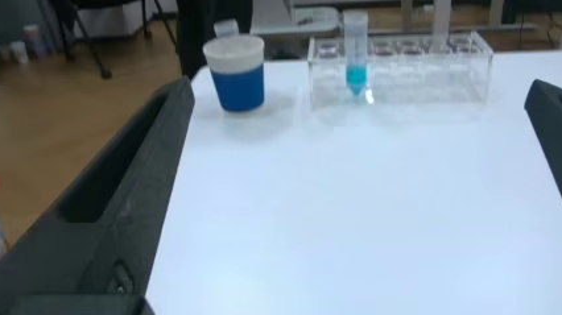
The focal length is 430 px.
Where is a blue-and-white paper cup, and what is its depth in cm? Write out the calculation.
Pixel: (232, 52)
Opposite edges: (233, 36), (233, 111)
Size in the image = 111 - 36 = 75 px
Actual size ~ 10.0 cm
Depth = focal length * actual size / size in the image = 430 * 10.0 / 75 = 57.3 cm
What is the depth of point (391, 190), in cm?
42.5
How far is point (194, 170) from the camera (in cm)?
46.8
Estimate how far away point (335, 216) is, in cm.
39.6
